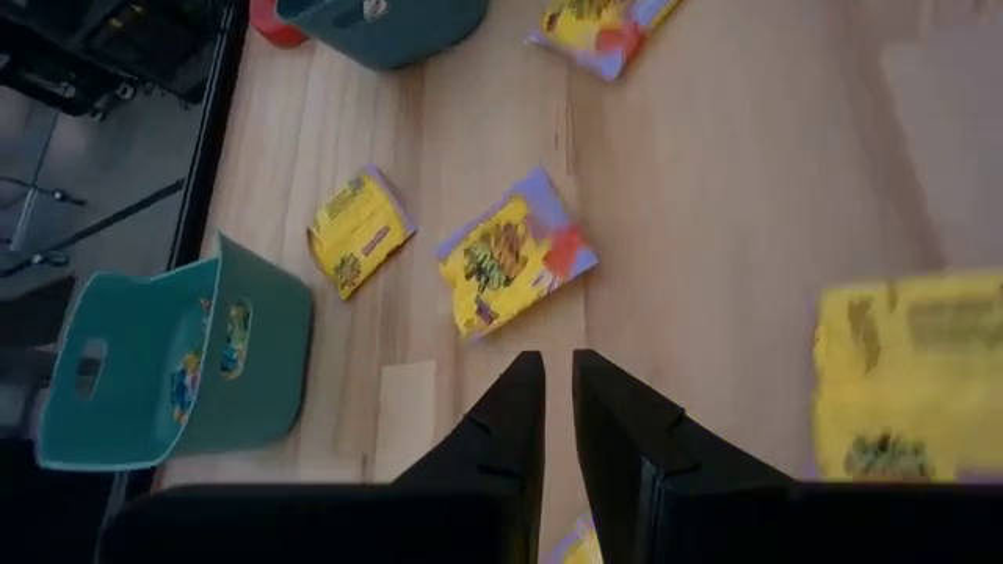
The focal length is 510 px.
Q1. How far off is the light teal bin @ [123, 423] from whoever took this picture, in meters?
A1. About 0.395 m from the camera.

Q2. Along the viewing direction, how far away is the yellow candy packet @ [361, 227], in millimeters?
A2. The camera is 347 mm from the yellow candy packet @ [361, 227].

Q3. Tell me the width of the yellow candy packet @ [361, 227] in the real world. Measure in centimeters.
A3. Probably around 7.3 cm.

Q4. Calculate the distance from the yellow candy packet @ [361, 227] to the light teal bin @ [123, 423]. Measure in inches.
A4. approx 10.1 in

